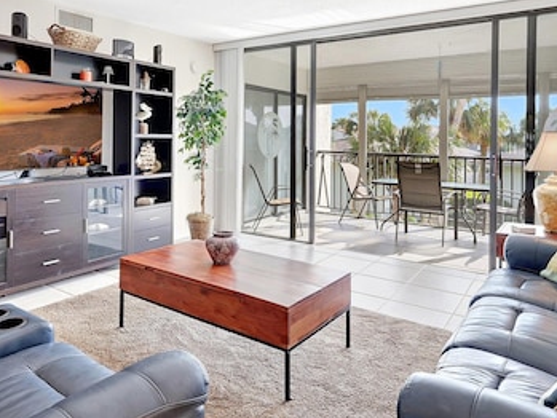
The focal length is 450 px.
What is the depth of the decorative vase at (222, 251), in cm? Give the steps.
Edges: (222, 231), (222, 266)
Actual span ≈ 20.7 cm
Apparent span = 266 - 231 = 35 px
Depth = focal length * actual span / apparent span = 450 * 20.7 / 35 = 266.1 cm
